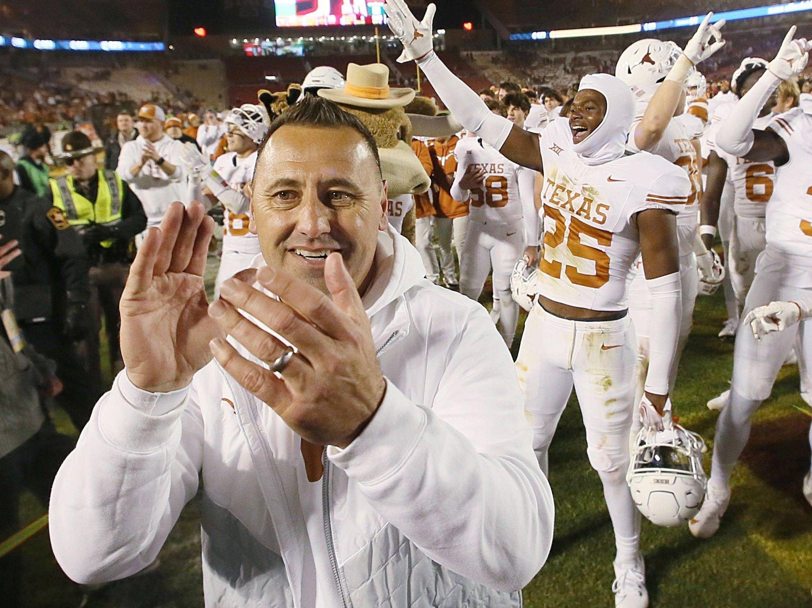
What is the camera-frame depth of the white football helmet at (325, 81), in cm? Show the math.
Edge pixels: (301, 86), (343, 76)
Real size parallel to the image plane ~ 14.4 cm
Size in pixels = sqrt((343 - 301)**2 + (86 - 76)**2) = 43 px
Focal length ~ 640 px
Distance = focal length * real size / size in pixels = 640 * 14.4 / 43 = 214.3 cm
